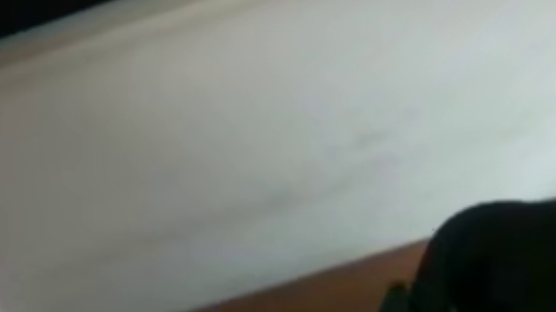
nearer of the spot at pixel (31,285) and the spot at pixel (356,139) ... The spot at pixel (356,139).
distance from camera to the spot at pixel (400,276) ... 808 mm.
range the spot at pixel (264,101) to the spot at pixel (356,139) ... 106 mm.
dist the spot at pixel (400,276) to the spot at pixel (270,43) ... 317 mm.
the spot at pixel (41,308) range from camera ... 922 mm.
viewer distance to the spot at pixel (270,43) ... 674 mm.
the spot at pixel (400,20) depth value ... 649 mm.
